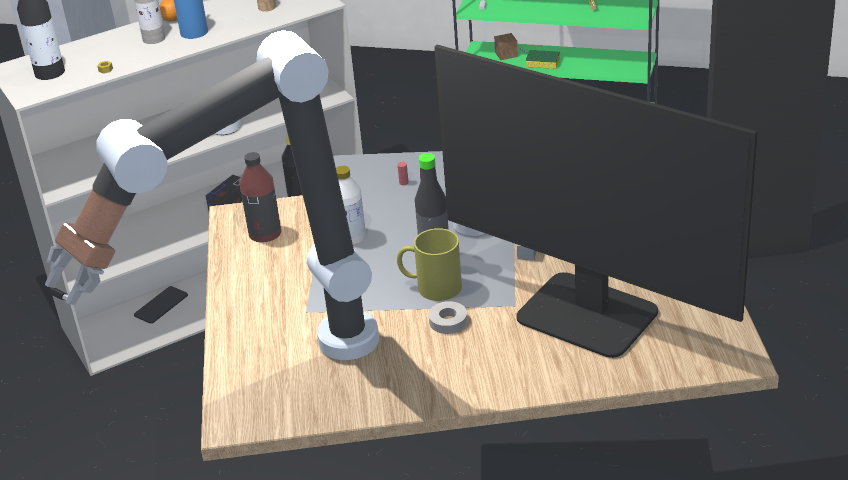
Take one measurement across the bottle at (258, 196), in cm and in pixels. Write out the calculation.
Actual size ≈ 6.7 cm
Endpoints: (242, 200), (275, 194)
Size in the image = √((275 − 242)² + (200 − 194)²) = 34 px
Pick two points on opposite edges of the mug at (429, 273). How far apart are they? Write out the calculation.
Actual size ≈ 13.0 cm
Endpoints: (426, 230), (431, 299)
Size in the image = √((431 − 426)² + (299 − 230)²) = 69 px
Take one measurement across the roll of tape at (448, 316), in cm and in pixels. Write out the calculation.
Actual size ≈ 6.9 cm
Endpoints: (429, 319), (466, 315)
Size in the image = √((466 − 429)² + (319 − 315)²) = 37 px
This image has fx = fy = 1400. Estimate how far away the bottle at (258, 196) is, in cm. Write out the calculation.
Distance from the camera = focal length × actual size ÷ size in the image = 1400 × 6.7 ÷ 34 = 275.9 cm
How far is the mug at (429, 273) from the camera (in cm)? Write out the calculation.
Distance from the camera = focal length × actual size ÷ size in the image = 1400 × 13.0 ÷ 69 = 263.8 cm
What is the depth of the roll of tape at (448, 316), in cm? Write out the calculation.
Distance from the camera = focal length × actual size ÷ size in the image = 1400 × 6.9 ÷ 37 = 261.1 cm
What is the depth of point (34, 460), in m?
3.650
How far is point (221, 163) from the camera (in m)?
4.101
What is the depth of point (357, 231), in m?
2.782
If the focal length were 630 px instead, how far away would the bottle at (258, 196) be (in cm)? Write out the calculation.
Distance from the camera = focal length × actual size ÷ size in the image = 630 × 6.7 ÷ 34 = 124.1 cm
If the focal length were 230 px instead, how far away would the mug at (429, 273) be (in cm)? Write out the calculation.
Distance from the camera = focal length × actual size ÷ size in the image = 230 × 13.0 ÷ 69 = 43.3 cm
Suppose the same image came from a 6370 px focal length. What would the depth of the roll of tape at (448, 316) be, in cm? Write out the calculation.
Distance from the camera = focal length × actual size ÷ size in the image = 6370 × 6.9 ÷ 37 = 1187.9 cm
